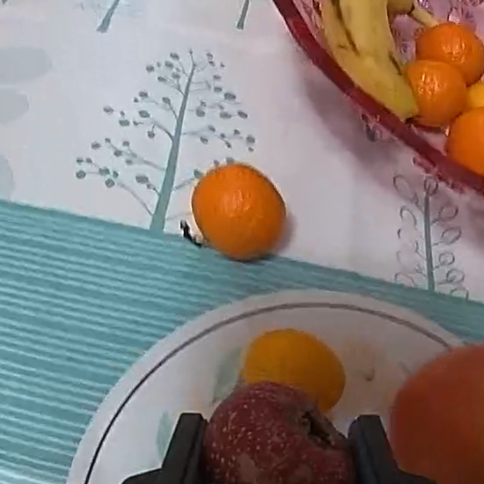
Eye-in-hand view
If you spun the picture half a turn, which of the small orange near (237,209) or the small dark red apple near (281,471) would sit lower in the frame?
the small orange
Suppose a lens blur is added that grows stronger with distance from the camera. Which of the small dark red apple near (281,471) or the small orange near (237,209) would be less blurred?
the small dark red apple
